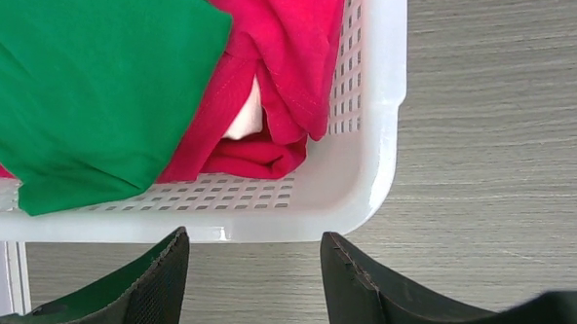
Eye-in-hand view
Is more or less of the green t-shirt at pixel (80,61) found on the photo's right half than on its left half? Format: JSON Answer: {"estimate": "less"}
In photo terms, if a rope tied to the green t-shirt at pixel (80,61) is pulled rightwards, does the green t-shirt at pixel (80,61) move away from the centre or toward the centre? Format: JSON Answer: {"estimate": "toward the centre"}
